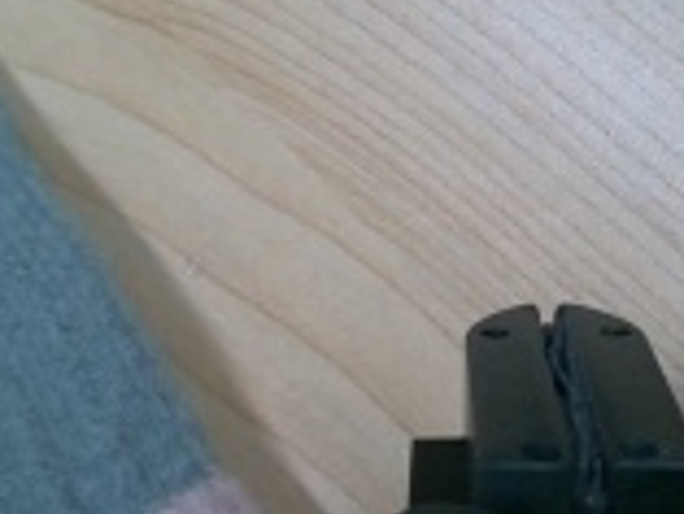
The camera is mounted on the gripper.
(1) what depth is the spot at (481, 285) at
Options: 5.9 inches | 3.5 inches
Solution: 5.9 inches
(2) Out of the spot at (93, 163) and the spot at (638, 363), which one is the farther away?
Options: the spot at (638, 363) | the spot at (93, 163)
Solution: the spot at (93, 163)
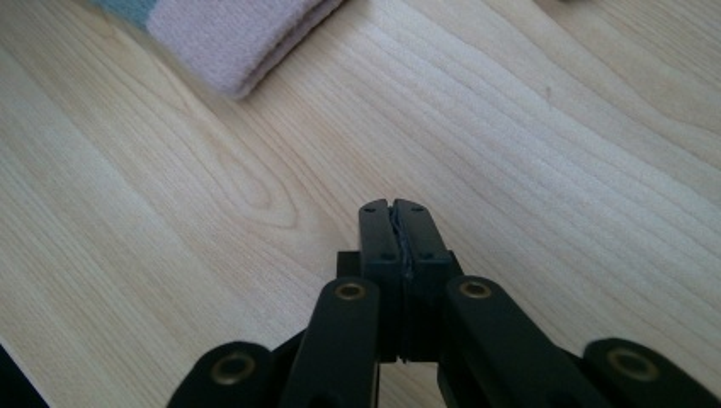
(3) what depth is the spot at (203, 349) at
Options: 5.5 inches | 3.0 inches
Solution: 5.5 inches
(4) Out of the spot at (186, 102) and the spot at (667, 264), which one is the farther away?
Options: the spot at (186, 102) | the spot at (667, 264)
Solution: the spot at (186, 102)
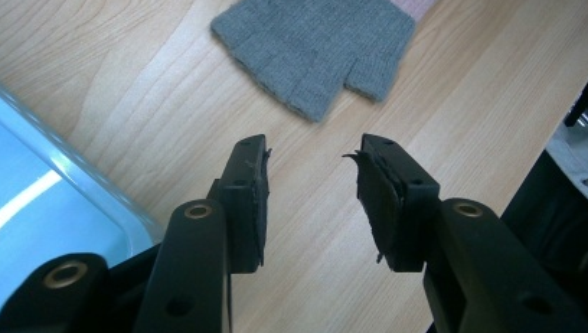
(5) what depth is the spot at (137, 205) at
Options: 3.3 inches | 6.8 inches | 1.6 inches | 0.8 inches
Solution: 6.8 inches
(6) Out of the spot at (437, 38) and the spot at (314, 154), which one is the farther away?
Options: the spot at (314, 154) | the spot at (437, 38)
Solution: the spot at (437, 38)
